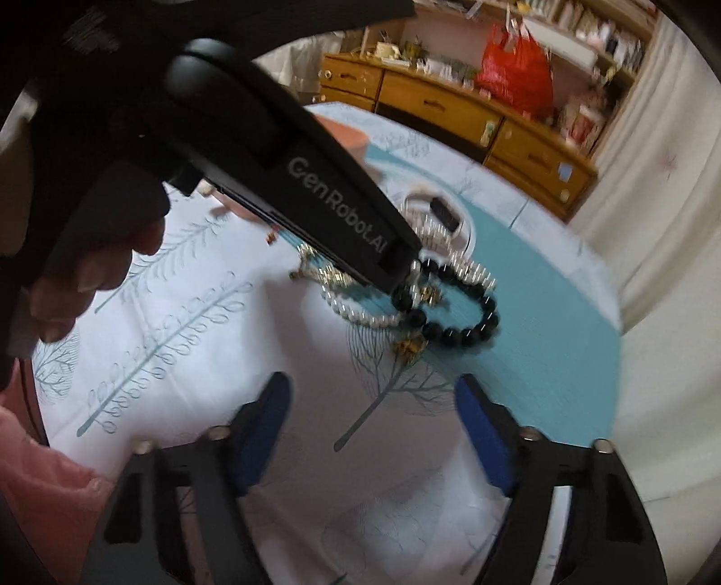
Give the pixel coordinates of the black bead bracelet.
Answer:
(459, 315)

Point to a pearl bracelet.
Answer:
(360, 315)

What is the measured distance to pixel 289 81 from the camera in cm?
93.1

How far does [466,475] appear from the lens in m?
0.146

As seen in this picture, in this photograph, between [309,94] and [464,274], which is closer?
[464,274]

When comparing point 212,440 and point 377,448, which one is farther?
point 377,448

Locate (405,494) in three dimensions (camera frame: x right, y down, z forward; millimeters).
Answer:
(20, 109, 135)

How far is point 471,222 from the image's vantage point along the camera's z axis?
0.296 meters

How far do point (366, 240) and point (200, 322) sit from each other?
0.495ft

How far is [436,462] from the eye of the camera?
0.489ft

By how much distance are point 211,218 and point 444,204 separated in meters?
0.232

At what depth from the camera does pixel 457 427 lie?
16.4 cm

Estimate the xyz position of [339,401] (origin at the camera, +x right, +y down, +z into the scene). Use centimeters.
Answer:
(-2.0, 5.6, 16.1)

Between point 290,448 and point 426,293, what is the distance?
15.1 centimetres

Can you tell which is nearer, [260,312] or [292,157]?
[292,157]

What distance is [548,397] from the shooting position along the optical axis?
18.9cm

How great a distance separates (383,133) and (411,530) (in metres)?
0.514

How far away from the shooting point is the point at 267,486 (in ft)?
0.404

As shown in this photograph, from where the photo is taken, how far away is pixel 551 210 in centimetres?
76.4
